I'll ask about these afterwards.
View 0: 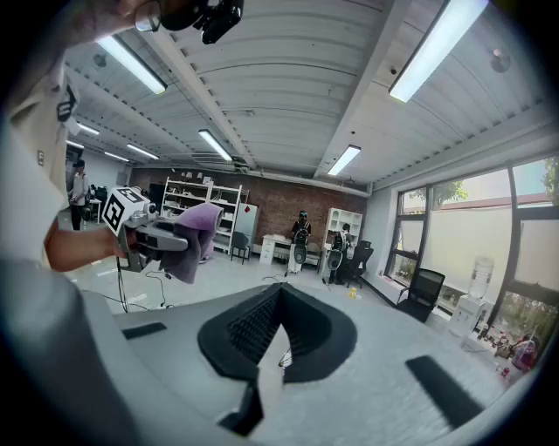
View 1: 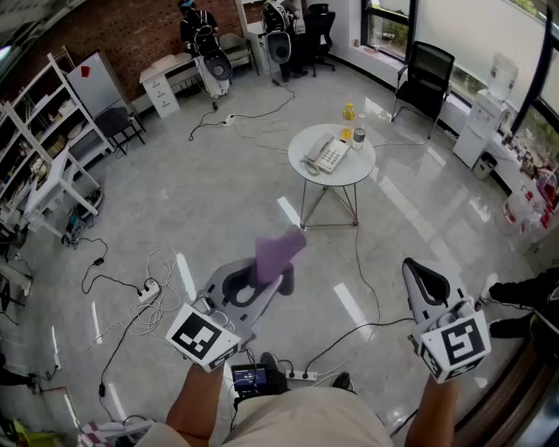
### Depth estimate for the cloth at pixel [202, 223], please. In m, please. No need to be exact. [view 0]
About 0.2 meters.

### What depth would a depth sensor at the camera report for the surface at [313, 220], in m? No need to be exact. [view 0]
About 4.1 meters.

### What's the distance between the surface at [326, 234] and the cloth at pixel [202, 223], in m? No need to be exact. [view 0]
About 3.9 meters.

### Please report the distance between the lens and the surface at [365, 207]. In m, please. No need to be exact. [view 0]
About 4.0 meters.

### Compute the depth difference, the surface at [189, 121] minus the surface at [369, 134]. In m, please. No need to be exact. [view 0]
About 0.4 meters.

